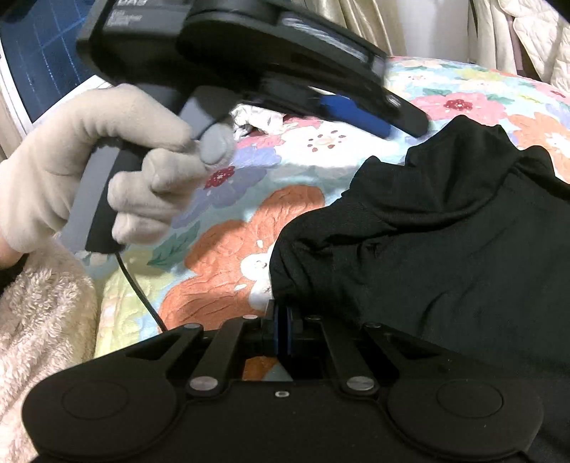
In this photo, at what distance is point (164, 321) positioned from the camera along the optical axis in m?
0.193

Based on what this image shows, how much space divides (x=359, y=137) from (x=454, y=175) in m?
0.149

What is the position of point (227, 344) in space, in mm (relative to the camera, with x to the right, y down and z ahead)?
(-16, 30, 77)

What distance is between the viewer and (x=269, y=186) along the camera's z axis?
0.291 m

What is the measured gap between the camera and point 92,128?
0.305 feet

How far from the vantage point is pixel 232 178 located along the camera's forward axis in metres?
0.340

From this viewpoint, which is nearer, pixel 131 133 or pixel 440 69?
pixel 131 133

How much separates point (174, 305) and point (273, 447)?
7.29 inches

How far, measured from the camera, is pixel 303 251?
194 mm

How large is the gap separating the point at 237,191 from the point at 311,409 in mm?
282

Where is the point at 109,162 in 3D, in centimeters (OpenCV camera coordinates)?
(-8.7, -4.4, 11.1)

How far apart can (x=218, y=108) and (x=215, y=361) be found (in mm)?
114

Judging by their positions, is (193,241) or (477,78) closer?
(193,241)

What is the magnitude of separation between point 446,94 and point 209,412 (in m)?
0.529

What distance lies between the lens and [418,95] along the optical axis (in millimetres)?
375

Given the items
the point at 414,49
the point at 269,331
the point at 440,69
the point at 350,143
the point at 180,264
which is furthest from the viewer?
the point at 414,49

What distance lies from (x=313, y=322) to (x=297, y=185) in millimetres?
196

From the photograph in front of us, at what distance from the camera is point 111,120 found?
0.302 feet

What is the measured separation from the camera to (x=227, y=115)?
12.2cm

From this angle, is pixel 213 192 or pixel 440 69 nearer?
pixel 213 192

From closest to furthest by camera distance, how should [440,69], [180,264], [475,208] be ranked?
[475,208], [180,264], [440,69]

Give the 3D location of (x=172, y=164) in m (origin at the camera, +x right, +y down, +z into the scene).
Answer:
(-0.048, -0.037, 0.108)

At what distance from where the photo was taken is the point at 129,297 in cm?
22.5
